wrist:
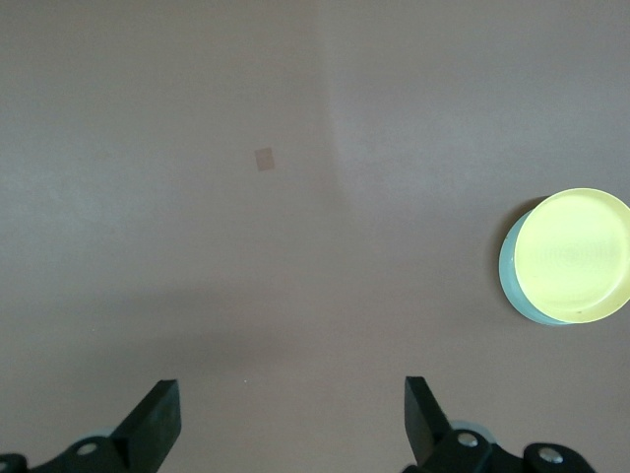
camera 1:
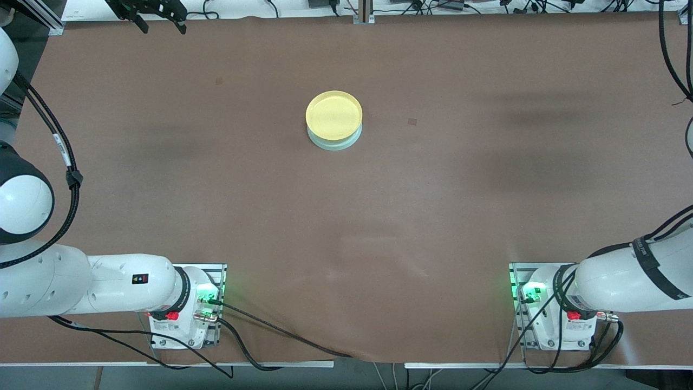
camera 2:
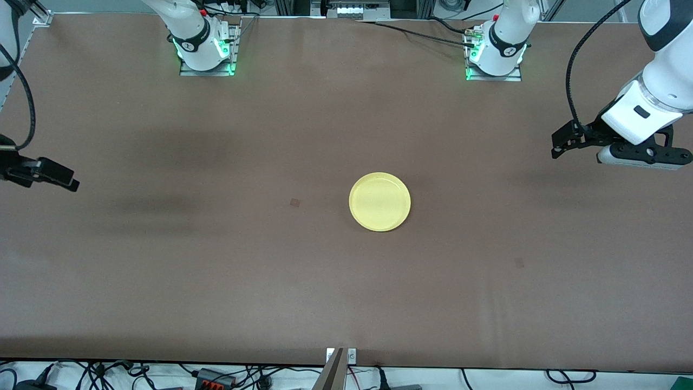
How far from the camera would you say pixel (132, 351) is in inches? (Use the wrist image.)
About 21 inches.
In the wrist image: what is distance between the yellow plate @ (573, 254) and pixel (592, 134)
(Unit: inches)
About 7 inches.
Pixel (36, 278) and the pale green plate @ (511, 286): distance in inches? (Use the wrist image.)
About 26 inches.
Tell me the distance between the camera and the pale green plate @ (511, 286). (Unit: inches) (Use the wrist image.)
About 21 inches.
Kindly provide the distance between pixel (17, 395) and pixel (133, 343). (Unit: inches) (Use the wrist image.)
About 7 inches.
